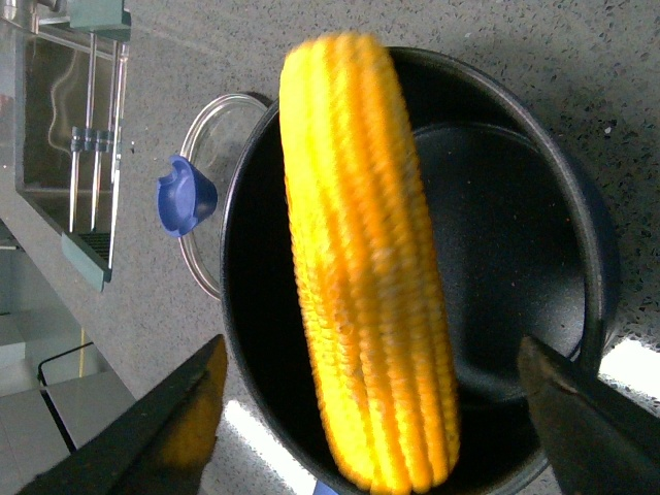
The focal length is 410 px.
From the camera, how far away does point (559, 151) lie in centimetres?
10.2

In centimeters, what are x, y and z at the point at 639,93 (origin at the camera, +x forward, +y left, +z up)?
(15.6, -11.8, 6.1)

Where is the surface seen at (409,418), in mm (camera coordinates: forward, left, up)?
(136, -26, -55)

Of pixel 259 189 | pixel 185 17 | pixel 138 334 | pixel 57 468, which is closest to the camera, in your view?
pixel 57 468

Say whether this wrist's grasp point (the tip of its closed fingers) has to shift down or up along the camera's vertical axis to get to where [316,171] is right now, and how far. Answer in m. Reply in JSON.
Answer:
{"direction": "up", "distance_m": 0.049}

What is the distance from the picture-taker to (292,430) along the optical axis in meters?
0.181

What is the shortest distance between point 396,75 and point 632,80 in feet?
0.303

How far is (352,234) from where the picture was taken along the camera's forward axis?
130mm

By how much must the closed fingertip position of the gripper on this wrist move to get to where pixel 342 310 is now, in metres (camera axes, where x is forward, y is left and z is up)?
(0.034, 0.004, 0.003)

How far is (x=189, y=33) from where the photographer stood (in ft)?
1.249

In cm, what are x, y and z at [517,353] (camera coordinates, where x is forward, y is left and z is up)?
(18.9, -8.6, -4.7)

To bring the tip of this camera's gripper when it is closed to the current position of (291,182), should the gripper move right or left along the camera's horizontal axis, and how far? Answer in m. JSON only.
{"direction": "left", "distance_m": 0.021}

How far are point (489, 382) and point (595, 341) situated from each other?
0.107 m

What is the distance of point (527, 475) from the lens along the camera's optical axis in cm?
11.2

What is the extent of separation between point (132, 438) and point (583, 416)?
8.1 cm

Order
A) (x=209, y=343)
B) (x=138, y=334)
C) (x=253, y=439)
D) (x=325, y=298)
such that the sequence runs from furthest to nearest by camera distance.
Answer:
(x=138, y=334) > (x=253, y=439) > (x=325, y=298) > (x=209, y=343)

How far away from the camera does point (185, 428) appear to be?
76 mm

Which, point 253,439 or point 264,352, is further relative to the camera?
point 253,439

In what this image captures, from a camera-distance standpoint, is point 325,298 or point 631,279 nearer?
point 325,298

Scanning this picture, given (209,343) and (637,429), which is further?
(209,343)

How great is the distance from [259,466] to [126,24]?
1.634 ft

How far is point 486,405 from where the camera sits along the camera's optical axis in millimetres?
198

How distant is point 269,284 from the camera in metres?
0.224

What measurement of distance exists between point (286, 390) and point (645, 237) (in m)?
0.167

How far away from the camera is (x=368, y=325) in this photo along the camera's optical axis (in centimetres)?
13.4

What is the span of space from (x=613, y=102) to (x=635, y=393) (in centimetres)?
11.6

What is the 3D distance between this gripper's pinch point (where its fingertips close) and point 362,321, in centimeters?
3.3
